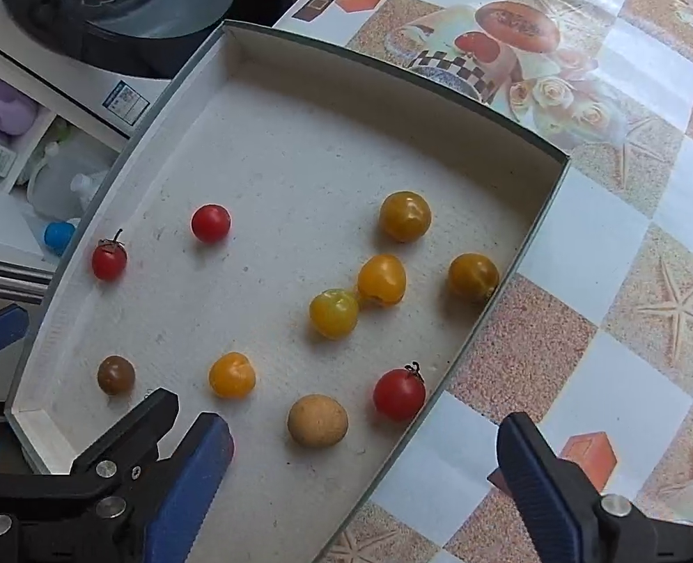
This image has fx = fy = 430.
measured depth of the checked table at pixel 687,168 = 17.0cm
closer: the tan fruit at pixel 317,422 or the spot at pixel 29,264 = the tan fruit at pixel 317,422
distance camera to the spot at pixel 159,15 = 61.9cm
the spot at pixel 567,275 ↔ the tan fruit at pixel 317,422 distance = 13.0cm
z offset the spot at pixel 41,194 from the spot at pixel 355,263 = 53.9cm
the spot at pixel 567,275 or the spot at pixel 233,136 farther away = the spot at pixel 233,136
